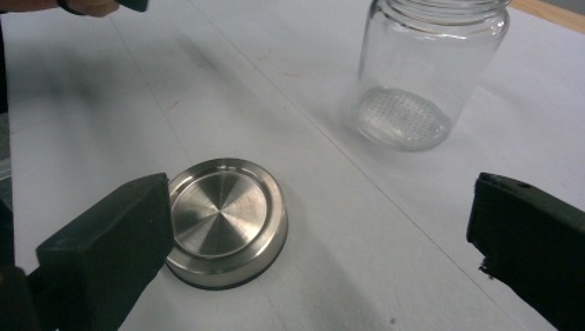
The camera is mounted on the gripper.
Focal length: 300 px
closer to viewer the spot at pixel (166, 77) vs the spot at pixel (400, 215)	The spot at pixel (400, 215).
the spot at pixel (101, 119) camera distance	23.4 centimetres.
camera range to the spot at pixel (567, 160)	20.0 centimetres.
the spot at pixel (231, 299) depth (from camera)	15.0 centimetres.
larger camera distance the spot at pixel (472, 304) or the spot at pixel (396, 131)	The spot at pixel (396, 131).
